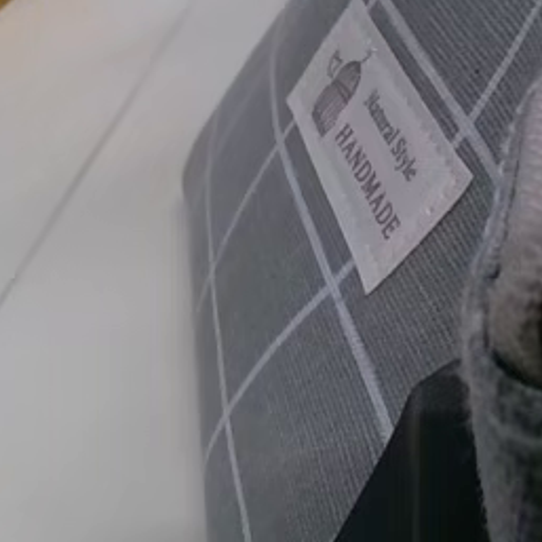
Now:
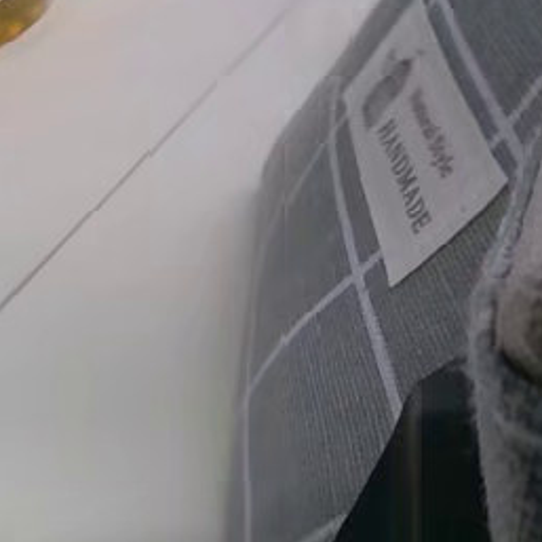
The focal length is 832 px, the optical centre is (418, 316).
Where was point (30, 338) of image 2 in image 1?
[98, 226]
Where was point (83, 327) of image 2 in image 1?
[139, 208]
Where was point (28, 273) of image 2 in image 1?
[85, 177]
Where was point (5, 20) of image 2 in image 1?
out of view
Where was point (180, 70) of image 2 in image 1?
out of view
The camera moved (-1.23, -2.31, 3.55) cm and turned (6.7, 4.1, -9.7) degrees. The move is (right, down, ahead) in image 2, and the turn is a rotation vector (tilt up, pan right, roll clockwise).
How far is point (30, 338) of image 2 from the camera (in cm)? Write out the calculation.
Same point in image 1: (98, 226)
Lens distortion: small
Without the rotation = (98, 226) rotated by (-6.7, -4.1, 9.7) degrees = (43, 263)
Disparity in y = 263 − 338 = -75 px
Pixels from centre = 263 − 316 = -53 px
Depth = (focal length × move down − pixels from centre × move ahead) ÷ disparity = (832 × (-2.31) − (-53) × 3.55) ÷ (-75) = (-1921.92 − (-188.15)) ÷ (-75) = -1733.77 ÷ (-75) = 23.1 cm
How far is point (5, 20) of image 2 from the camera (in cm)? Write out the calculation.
Same point in image 1: out of view, so can't triangulate
Estimated depth ≈ 40.9 cm
